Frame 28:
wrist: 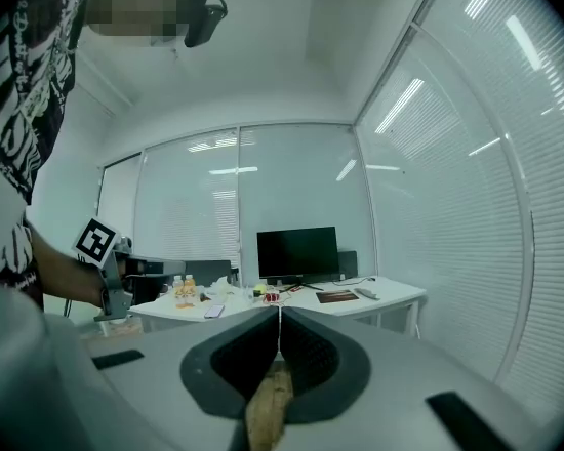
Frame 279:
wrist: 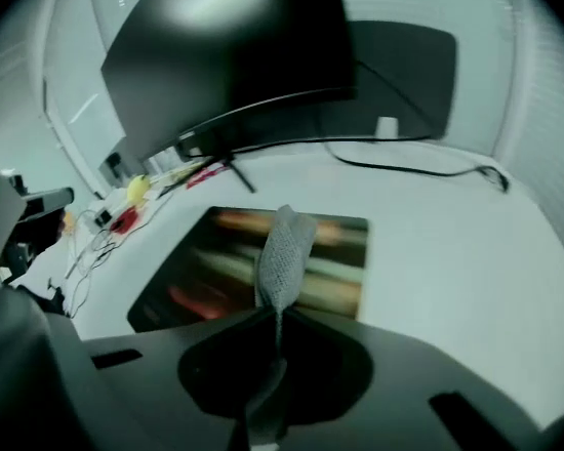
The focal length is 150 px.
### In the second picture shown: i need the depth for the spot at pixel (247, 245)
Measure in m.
Depth: 0.16 metres.

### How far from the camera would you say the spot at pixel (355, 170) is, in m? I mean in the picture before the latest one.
About 1.46 metres.

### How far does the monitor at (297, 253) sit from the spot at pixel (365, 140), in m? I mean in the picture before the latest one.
Around 1.31 metres.

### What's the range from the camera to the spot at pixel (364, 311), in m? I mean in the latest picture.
I'd say 0.10 metres.

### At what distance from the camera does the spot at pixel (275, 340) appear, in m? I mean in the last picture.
Roughly 0.09 metres from the viewpoint.

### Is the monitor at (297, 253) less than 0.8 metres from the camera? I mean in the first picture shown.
nope

